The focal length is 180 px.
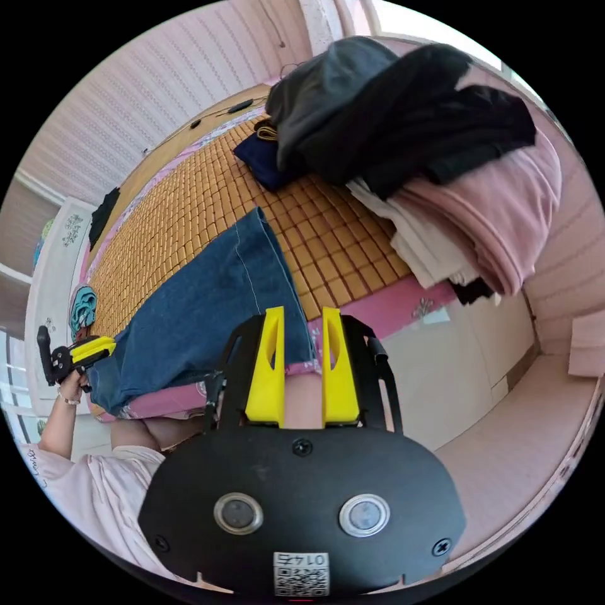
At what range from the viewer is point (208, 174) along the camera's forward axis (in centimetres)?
42.4

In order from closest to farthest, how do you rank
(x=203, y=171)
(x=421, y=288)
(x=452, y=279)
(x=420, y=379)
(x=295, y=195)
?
1. (x=452, y=279)
2. (x=421, y=288)
3. (x=295, y=195)
4. (x=203, y=171)
5. (x=420, y=379)

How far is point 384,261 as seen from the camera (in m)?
0.254

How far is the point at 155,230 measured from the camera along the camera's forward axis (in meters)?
0.440

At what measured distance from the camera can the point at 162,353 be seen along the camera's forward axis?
0.332m

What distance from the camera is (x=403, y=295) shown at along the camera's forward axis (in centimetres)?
24.9

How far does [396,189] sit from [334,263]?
14.4cm

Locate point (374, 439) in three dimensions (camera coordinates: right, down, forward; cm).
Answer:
(2.2, 4.1, 4.4)

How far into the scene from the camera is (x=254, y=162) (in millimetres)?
312

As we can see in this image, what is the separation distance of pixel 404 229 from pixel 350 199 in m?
0.139

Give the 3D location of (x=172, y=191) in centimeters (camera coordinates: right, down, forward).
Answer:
(-50.0, -44.0, 46.8)

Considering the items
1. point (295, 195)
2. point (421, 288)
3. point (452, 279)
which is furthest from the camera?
point (295, 195)

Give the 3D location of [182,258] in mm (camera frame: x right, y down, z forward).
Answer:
(-300, -122, 364)

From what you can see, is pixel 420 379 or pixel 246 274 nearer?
pixel 246 274

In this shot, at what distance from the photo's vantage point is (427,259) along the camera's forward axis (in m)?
0.192

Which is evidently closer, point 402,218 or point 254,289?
point 402,218

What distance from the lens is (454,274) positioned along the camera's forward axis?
0.183m

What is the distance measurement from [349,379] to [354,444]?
0.030 meters

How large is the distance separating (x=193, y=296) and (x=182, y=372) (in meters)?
0.168

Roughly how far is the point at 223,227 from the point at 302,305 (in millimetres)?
261

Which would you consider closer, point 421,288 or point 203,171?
point 421,288

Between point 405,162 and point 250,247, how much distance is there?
0.864 ft

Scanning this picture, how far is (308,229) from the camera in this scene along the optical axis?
0.295m
